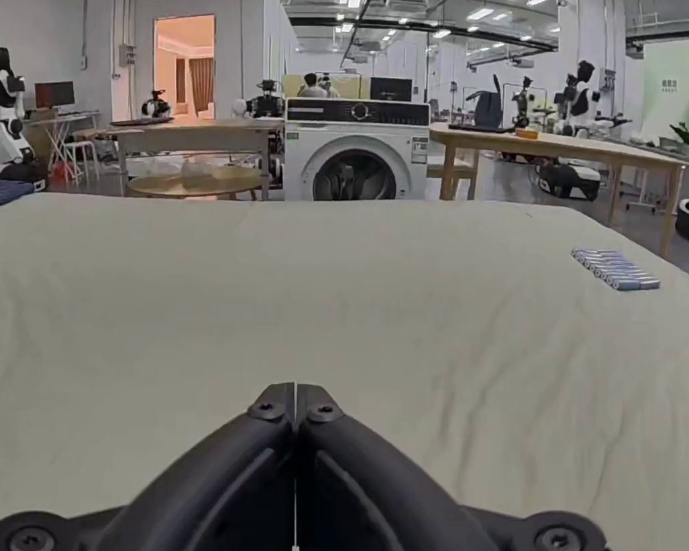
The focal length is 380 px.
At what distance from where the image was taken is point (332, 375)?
399 mm

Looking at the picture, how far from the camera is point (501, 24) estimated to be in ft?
21.75

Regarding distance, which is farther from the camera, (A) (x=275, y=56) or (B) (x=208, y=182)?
(A) (x=275, y=56)

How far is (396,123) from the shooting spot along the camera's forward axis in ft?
4.69

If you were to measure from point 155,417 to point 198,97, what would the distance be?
22.350 ft

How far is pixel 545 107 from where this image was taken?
588.3cm

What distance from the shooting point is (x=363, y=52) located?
708.6cm

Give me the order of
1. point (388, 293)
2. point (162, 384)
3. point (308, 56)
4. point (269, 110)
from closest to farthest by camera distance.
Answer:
point (162, 384)
point (388, 293)
point (269, 110)
point (308, 56)

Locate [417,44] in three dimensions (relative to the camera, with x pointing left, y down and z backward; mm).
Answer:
(-1692, -4790, -7010)

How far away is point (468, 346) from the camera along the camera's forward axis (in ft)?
1.49

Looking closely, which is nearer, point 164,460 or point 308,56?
point 164,460

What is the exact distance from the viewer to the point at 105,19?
13.913ft

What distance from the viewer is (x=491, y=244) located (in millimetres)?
768

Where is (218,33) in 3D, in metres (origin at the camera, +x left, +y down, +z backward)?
(2.027, -3.984, -5.202)

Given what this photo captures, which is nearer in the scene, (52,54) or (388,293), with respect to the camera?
(388,293)

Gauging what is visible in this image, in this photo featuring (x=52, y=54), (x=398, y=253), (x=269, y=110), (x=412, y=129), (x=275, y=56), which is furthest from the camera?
(x=275, y=56)

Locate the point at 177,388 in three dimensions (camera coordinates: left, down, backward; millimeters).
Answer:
(165, 119, -354)

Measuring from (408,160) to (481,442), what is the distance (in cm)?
134.2

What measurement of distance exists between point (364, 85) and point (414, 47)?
1478 mm

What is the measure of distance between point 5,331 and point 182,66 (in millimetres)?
6787

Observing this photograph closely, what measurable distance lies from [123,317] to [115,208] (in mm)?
570

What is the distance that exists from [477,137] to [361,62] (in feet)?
22.51

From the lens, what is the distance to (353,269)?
2.092 ft
